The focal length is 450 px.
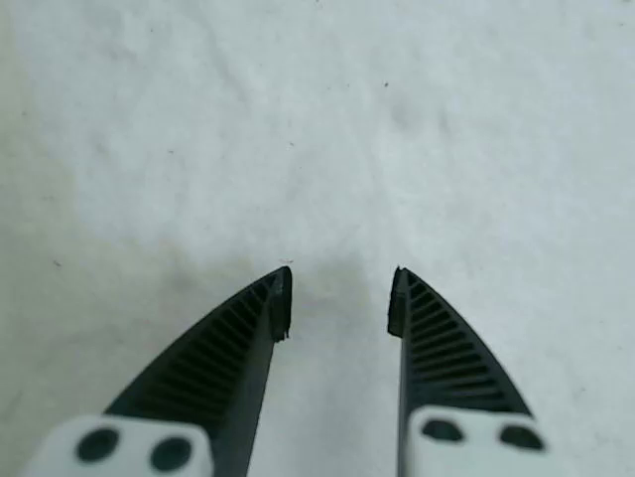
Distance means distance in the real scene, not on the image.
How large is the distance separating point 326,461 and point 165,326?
0.234ft

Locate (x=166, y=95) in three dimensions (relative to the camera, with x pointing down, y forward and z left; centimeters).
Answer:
(-4.7, 14.9, 5.3)

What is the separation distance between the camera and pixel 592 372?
0.171 metres

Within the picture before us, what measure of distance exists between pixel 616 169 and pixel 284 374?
0.495ft

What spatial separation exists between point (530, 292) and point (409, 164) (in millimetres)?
67

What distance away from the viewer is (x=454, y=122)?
165 mm

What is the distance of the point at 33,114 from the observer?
0.466 ft

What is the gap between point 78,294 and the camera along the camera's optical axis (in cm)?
14.2

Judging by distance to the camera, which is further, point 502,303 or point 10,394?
point 502,303

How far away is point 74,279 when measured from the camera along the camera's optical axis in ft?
0.465

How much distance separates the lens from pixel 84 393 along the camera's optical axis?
14.0 centimetres

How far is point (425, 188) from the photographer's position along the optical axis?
0.163 m

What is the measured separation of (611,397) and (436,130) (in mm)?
122

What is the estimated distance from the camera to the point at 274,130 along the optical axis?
15.5cm

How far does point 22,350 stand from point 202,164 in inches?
3.14

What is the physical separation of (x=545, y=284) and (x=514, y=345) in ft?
0.085

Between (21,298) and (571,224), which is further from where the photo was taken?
(571,224)

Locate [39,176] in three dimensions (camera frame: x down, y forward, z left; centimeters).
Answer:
(-2.0, 14.2, 9.1)

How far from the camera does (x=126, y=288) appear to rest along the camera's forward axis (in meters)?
0.144

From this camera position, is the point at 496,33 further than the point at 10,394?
Yes

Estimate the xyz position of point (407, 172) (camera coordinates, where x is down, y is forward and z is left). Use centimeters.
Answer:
(-2.4, 16.2, -2.9)
